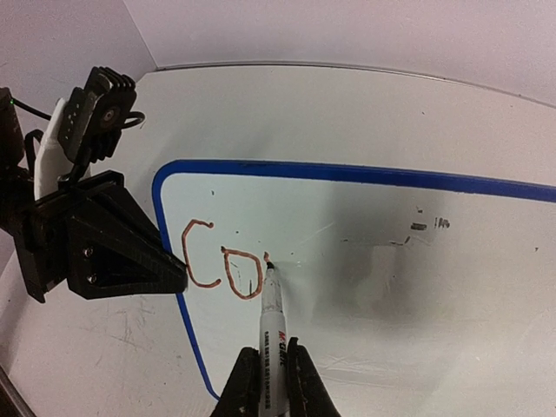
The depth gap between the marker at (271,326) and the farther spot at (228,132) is 36.2 cm.
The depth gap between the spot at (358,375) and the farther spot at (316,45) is 36.4 cm.
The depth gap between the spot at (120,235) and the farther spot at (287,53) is 40.5 cm.
